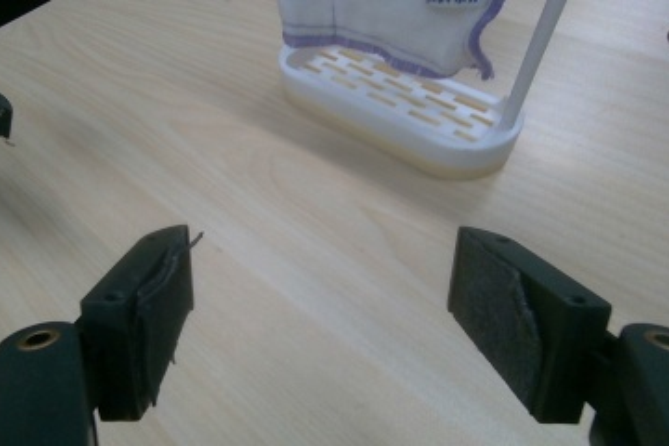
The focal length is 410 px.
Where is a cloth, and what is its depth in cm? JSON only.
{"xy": [422, 32], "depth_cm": 19.1}
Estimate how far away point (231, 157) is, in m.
0.267
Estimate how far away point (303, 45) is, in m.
0.230
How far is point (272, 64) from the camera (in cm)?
32.2
